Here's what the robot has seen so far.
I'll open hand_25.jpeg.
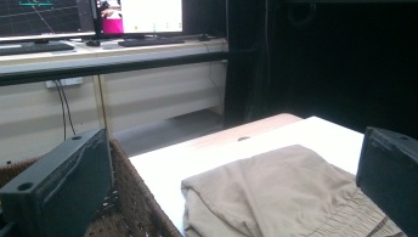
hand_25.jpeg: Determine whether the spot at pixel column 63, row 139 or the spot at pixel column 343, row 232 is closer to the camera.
The spot at pixel column 343, row 232

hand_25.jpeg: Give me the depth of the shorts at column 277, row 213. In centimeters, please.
37.9 cm

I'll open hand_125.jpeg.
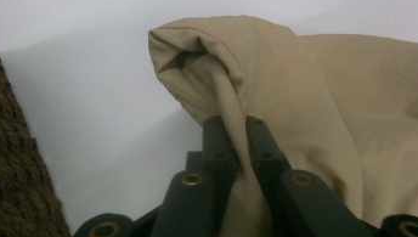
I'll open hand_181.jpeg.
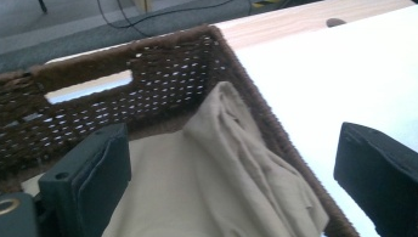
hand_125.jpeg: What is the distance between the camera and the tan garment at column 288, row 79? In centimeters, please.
15.4 cm

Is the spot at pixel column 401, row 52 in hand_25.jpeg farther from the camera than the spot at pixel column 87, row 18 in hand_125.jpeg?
Yes

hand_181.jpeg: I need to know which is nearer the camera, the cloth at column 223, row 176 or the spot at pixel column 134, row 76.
The cloth at column 223, row 176

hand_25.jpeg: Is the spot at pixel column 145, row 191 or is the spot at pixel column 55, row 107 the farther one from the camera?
The spot at pixel column 55, row 107

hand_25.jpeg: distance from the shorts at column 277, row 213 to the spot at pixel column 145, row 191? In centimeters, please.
20.4 cm

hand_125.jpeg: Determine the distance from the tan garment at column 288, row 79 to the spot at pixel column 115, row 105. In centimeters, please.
14.7 cm

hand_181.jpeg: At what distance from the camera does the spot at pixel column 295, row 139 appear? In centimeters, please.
34.5 cm

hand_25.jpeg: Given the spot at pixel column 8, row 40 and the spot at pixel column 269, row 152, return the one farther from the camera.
The spot at pixel column 8, row 40

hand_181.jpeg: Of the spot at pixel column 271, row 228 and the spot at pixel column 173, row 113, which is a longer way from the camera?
The spot at pixel column 173, row 113

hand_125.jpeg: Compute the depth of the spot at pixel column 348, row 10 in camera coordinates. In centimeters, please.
29.6 cm

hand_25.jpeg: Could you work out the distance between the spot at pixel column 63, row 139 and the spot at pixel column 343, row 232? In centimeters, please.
144.0 cm

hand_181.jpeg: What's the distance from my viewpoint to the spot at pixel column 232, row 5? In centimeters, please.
167.5 cm

